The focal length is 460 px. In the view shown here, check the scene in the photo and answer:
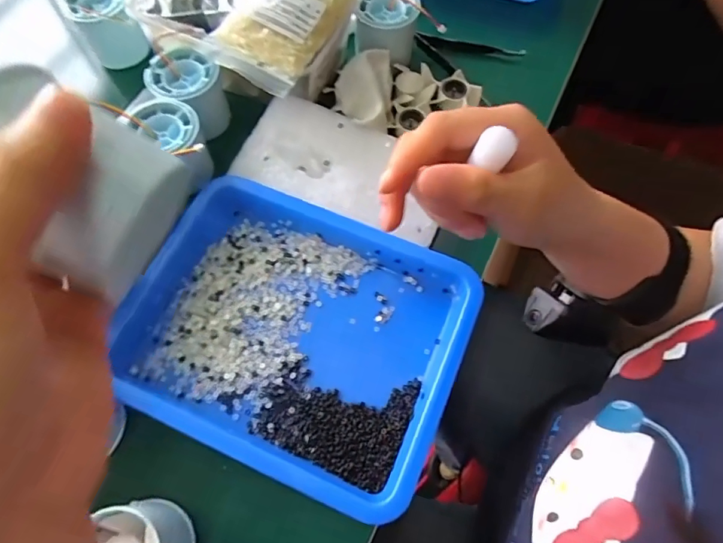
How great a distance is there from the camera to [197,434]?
0.900 feet

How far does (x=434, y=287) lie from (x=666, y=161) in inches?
30.01

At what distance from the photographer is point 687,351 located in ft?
0.756

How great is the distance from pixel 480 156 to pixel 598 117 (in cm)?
75.1

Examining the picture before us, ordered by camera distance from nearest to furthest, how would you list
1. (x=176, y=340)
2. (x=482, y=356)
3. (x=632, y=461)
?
1. (x=632, y=461)
2. (x=176, y=340)
3. (x=482, y=356)

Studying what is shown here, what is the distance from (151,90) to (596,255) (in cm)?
33.2

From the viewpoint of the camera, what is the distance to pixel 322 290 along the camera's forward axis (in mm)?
336

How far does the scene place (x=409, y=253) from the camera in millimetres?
321

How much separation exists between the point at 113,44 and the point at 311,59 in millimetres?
195

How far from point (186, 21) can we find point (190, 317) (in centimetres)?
23.0

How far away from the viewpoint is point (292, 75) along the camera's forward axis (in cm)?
33.9

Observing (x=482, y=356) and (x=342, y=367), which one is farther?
(x=482, y=356)

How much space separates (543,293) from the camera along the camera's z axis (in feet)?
1.081

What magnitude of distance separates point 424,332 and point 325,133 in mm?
173

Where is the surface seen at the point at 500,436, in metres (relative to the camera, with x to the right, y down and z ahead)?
(0.169, 0.201, 0.560)

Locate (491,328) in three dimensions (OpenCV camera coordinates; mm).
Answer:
(160, 70, 572)

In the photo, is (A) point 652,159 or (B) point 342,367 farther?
(A) point 652,159

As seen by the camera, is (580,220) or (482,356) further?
(482,356)

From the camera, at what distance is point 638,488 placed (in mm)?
210

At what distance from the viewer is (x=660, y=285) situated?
28.6cm

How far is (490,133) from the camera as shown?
0.653 feet

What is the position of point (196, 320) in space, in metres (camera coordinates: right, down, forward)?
(-0.117, 0.035, 0.324)

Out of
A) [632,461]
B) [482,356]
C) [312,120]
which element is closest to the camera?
[632,461]
